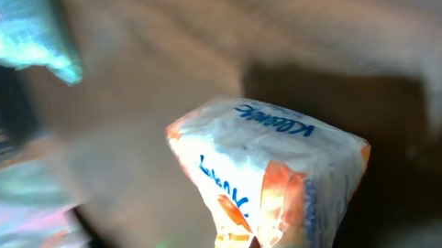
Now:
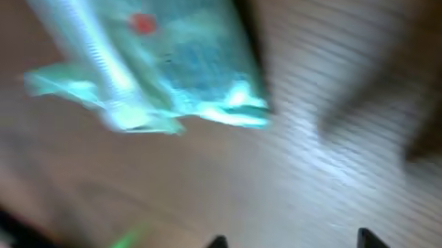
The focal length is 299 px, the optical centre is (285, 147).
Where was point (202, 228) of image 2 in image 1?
[148, 226]
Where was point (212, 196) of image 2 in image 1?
[142, 200]
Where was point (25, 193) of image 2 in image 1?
[91, 205]
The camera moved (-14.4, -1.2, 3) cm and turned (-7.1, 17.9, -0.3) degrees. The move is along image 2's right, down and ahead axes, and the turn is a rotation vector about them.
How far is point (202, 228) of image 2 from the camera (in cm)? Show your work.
Match in image 1: (148, 226)
Lens distortion: small
Without the rotation = (148, 226) rotated by (7.1, -17.9, 0.3) degrees = (17, 199)
Parallax in x = 17 - 202 = -185 px
Pixels from centre = 17 - 285 = -268 px
Depth = (focal length * move right - pixels from centre * move ahead) / parallax = (299 * (-14.4) - (-268) * 3) / (-185) = (-4305.6 - (-804)) / (-185) = -3501.6 / (-185) = 18.9 cm
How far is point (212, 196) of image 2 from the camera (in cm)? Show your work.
Match in image 1: (142, 200)
Lens distortion: small
Without the rotation = (142, 200) rotated by (7.1, -17.9, 0.3) degrees = (5, 169)
Parallax in x = 5 - 212 = -207 px
Pixels from centre = 5 - 285 = -280 px
Depth = (focal length * move right - pixels from centre * move ahead) / parallax = (299 * (-14.4) - (-280) * 3) / (-207) = (-4305.6 - (-840)) / (-207) = -3465.6 / (-207) = 16.7 cm
